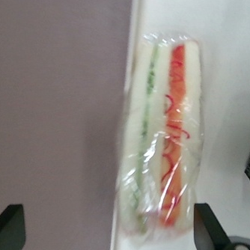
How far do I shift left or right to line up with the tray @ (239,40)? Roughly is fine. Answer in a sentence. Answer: The side-to-side move that centers the gripper on the tray @ (239,40) is 10cm to the right.
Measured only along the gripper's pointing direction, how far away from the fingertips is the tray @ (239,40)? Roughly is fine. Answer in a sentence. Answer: The approach depth from the fingertips to the tray @ (239,40) is about 9cm.
